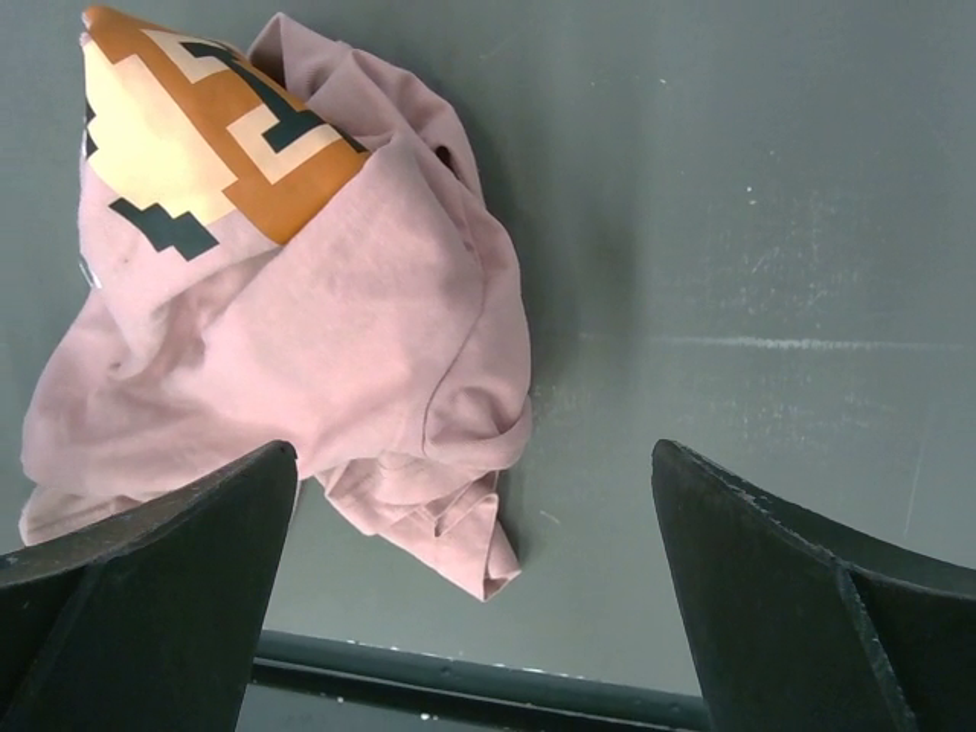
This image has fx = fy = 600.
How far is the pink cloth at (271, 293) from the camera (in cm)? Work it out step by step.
Actual span ~ 15.6 cm
Opposite edges: (93, 272), (525, 324)
Span in the image = sqrt((525 - 93)**2 + (324 - 272)**2) = 435 px
Distance = focal length * actual span / span in the image = 600 * 15.6 / 435 = 21.5 cm
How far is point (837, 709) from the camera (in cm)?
7.3
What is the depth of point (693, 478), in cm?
12.2
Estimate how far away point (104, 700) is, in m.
0.073
